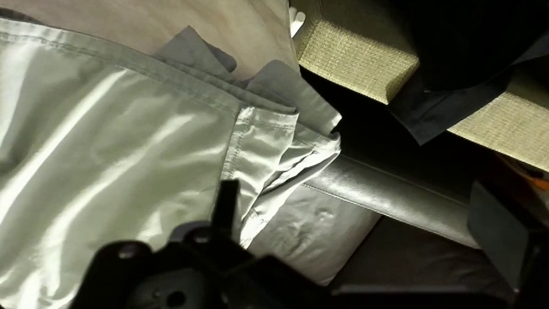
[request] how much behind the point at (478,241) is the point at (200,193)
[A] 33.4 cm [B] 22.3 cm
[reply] B
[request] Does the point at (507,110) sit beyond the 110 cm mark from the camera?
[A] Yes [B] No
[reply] B
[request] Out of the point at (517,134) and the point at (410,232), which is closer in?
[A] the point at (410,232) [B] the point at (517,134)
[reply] B
